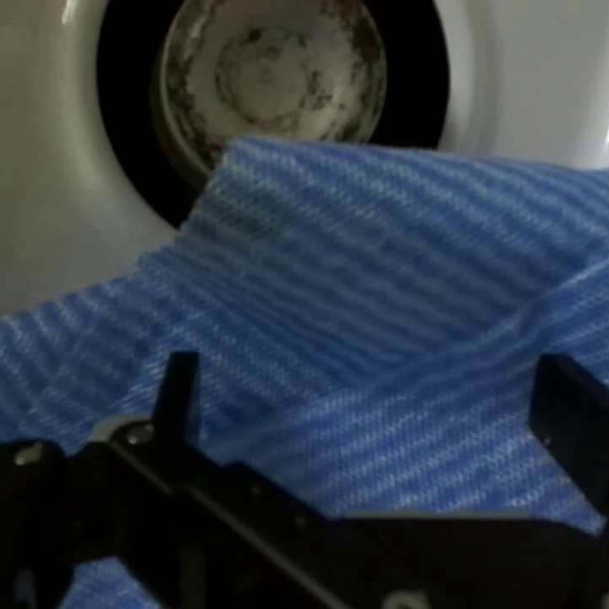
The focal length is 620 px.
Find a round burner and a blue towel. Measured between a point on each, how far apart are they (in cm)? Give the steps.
Round burner: pixel (255, 66), depth ≈ 16.4 cm
Blue towel: pixel (372, 277), depth ≈ 15.2 cm
Difference across the image ≈ 6.3 cm
Depth difference = 16.4 − 15.2 = 1.2 cm
Distance = √(difference across the image² + depth difference²) = √(6.3² + 1.2²) = 6.4 cm
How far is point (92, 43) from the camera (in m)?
0.168
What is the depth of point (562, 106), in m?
0.186
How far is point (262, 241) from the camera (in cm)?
14.9
